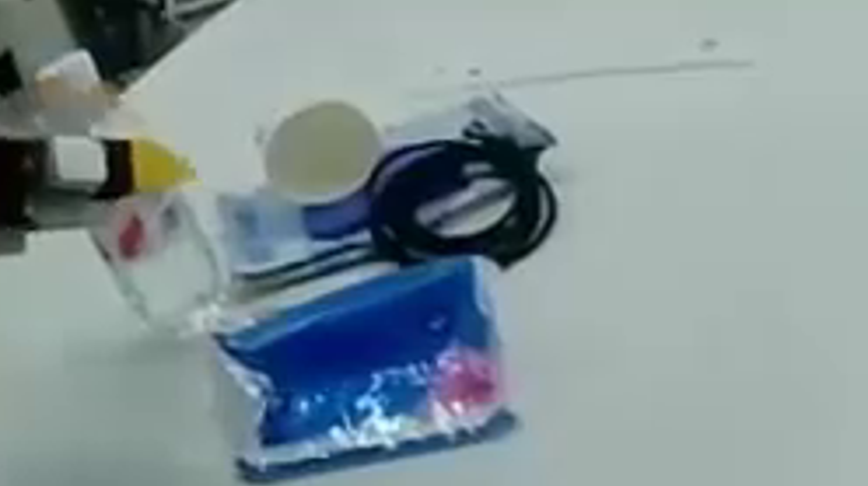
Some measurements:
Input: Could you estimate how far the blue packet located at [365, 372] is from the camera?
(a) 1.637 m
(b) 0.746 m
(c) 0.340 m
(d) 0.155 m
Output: c
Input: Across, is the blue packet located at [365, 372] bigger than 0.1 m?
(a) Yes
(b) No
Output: b
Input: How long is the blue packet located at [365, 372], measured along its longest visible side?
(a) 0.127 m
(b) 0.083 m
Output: a
